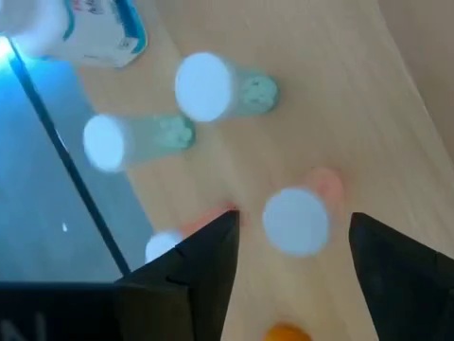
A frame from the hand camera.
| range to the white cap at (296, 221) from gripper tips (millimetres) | 7 |
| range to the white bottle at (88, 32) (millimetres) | 159 |
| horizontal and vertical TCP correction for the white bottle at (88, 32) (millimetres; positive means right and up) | [-105, 70] |
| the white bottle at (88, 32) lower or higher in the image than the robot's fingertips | higher |
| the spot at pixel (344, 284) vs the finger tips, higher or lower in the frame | lower |
